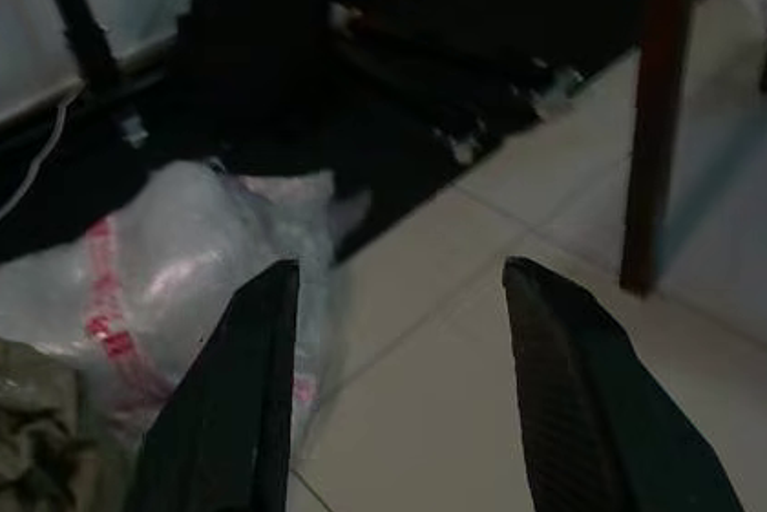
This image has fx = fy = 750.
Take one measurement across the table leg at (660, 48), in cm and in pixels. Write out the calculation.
Real size ≈ 4.5 cm
Edges: (642, 47), (686, 51)
Size in pixels = √((686 - 642)² + (51 - 47)²) = 44 px
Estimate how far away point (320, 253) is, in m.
1.090
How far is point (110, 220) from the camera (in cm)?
100.8
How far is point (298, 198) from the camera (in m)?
1.194
